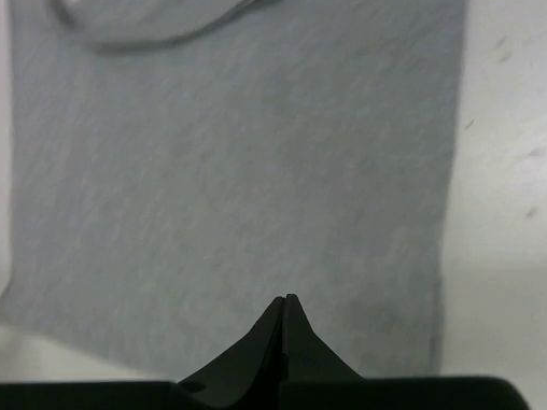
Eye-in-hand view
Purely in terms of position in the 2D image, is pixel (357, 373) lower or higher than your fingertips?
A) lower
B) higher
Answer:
A) lower
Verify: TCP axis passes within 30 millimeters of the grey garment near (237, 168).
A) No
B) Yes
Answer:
A) No
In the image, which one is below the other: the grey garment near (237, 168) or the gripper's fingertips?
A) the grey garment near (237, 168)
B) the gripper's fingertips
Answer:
B) the gripper's fingertips
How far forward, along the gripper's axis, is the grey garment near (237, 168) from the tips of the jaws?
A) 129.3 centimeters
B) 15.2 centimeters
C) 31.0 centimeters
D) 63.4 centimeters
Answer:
B) 15.2 centimeters
